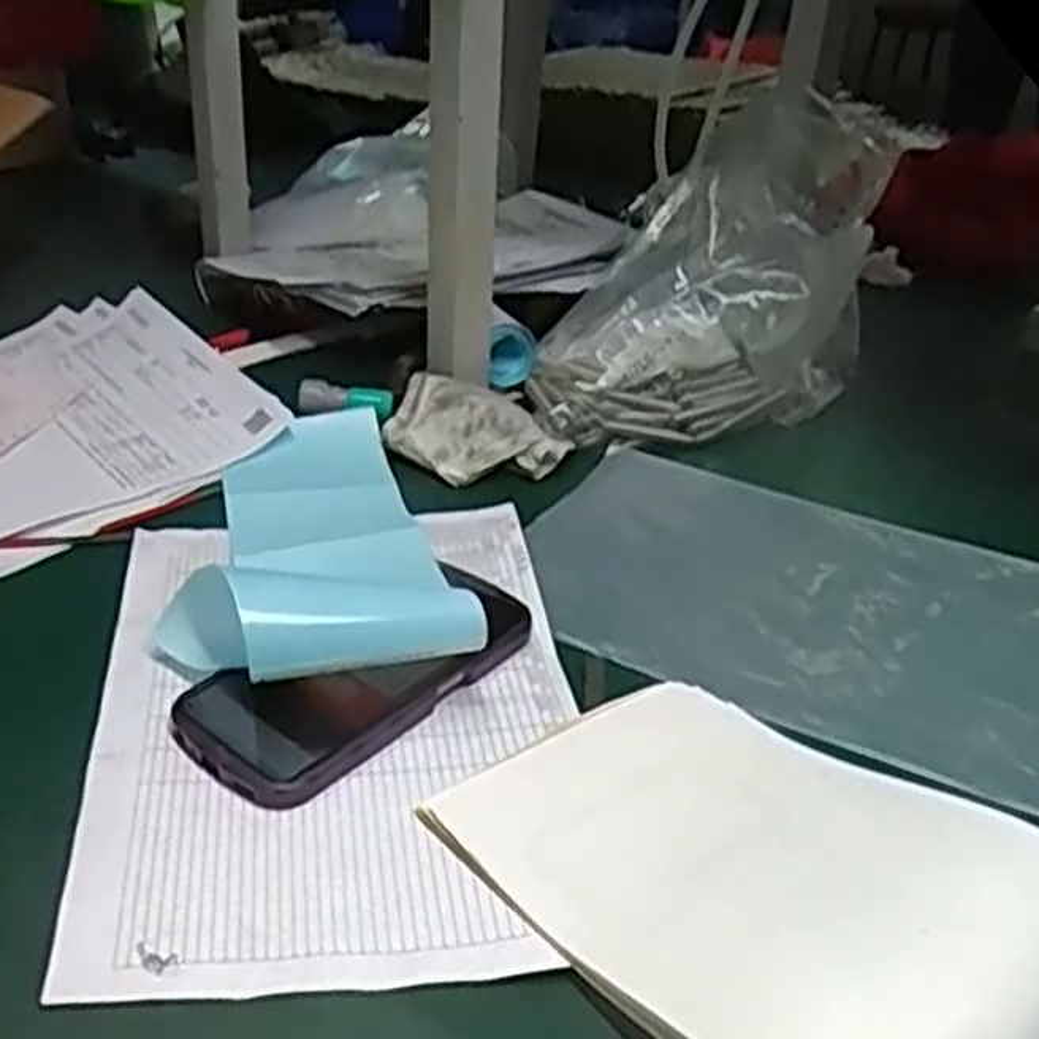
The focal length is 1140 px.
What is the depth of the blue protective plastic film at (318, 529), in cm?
59.5
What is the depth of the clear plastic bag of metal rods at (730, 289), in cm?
72.2
